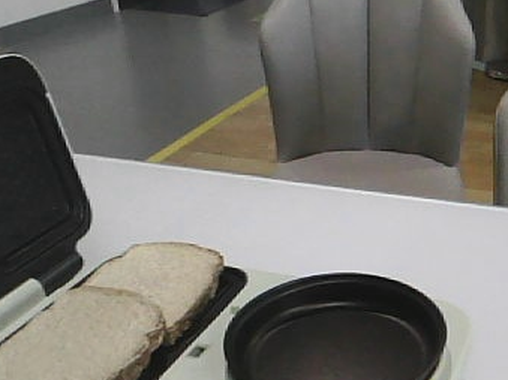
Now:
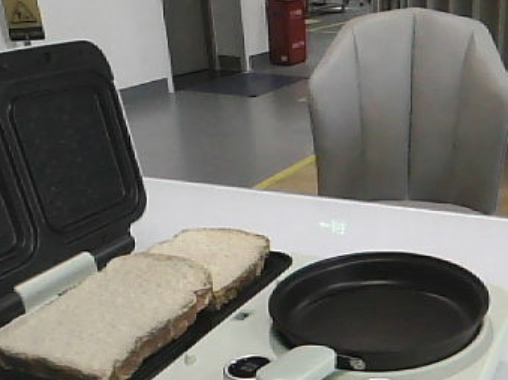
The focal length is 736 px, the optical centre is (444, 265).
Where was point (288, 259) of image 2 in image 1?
[243, 276]
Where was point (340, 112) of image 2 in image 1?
[295, 59]
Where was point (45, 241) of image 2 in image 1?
out of view
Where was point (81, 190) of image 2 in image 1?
[22, 213]
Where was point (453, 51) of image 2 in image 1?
out of view
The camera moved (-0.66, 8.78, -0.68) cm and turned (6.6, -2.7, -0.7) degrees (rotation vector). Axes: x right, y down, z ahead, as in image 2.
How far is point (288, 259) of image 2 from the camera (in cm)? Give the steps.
In image 1: (243, 276)
Lens distortion: small
With the camera's turn undone = (243, 276) rotated by (-6.6, 2.7, 0.7) degrees = (278, 358)
Shift in y = 358 − 259 = 99 px
Pixels from centre = 358 − 265 = 93 px
Depth = (focal length × move down − pixels from centre × move ahead) ÷ shift = (736 × 8.78 − 93 × (-0.68)) ÷ 99 = (6462.08 − (-63.24)) ÷ 99 = 6525.32 ÷ 99 = 65.9 cm
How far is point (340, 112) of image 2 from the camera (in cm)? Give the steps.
In image 1: (295, 59)
Lens distortion: small
With the camera's turn undone = (295, 59) rotated by (-6.6, 2.7, 0.7) degrees = (336, 148)
Shift in y = 148 − 112 = 36 px
Pixels from centre = 148 − 265 = -117 px
Depth = (focal length × move down − pixels from centre × move ahead) ÷ shift = (736 × 8.78 − (-117) × (-0.68)) ÷ 36 = (6462.08 − 79.56) ÷ 36 = 6382.52 ÷ 36 = 177.3 cm
